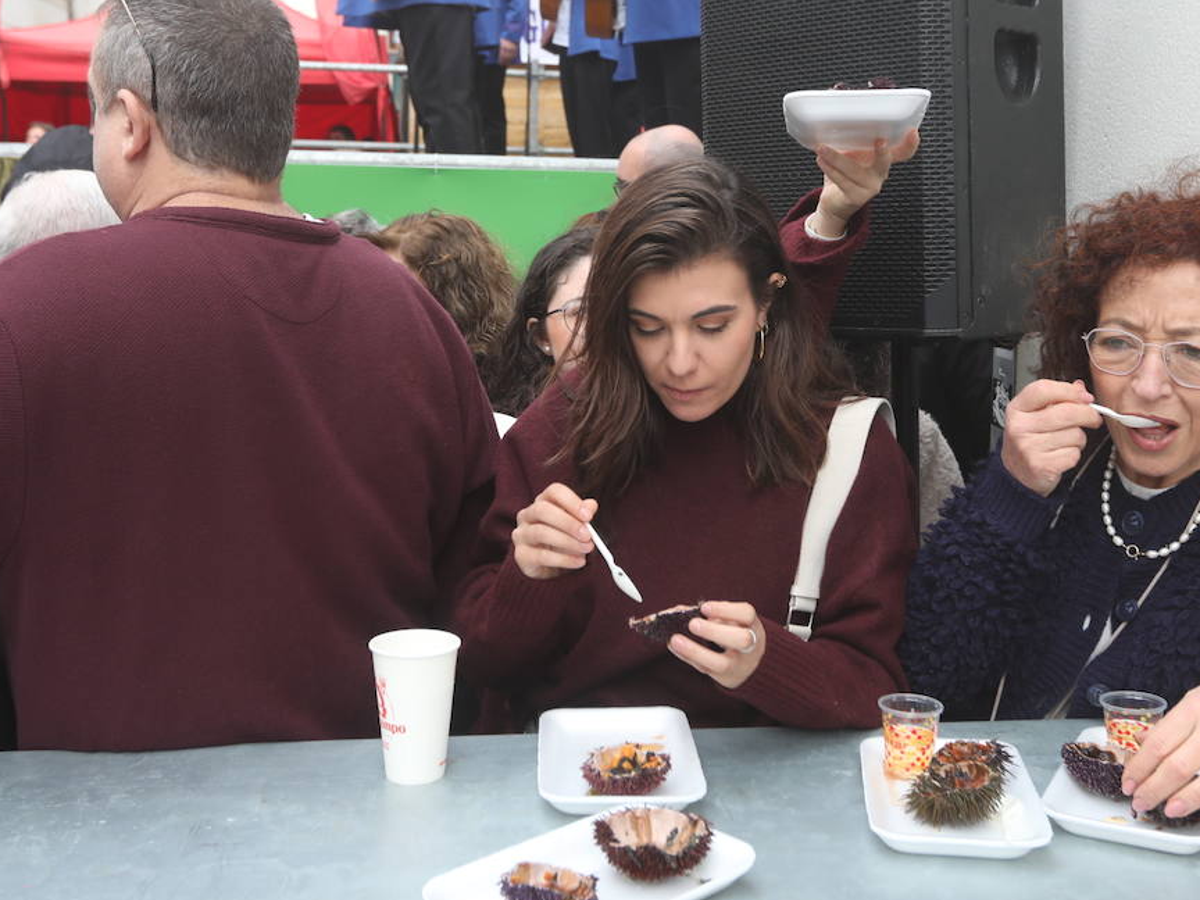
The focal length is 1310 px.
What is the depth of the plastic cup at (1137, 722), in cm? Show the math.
Edge pixels: (1124, 690), (1124, 763)
True size ~ 8.0 cm
Size in the image = 763 - 690 = 73 px
Distance from the camera = focal length * true size / size in the image = 1310 * 8.0 / 73 = 143.6 cm
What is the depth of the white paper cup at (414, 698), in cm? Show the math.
Edge pixels: (413, 629), (413, 786)
True size ~ 17.1 cm
Size in the image = 786 - 629 = 157 px
Distance from the camera = focal length * true size / size in the image = 1310 * 17.1 / 157 = 142.7 cm
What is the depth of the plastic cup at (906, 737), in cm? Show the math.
Edge pixels: (908, 693), (908, 782)
True size ~ 9.5 cm
Size in the image = 782 - 693 = 89 px
Distance from the camera = focal length * true size / size in the image = 1310 * 9.5 / 89 = 139.8 cm
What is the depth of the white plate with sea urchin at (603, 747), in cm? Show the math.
Edge pixels: (535, 765), (701, 761)
True size ~ 19.2 cm
Size in the image = sqrt((701 - 535)**2 + (765 - 761)**2) = 166 px
Distance from the camera = focal length * true size / size in the image = 1310 * 19.2 / 166 = 151.5 cm
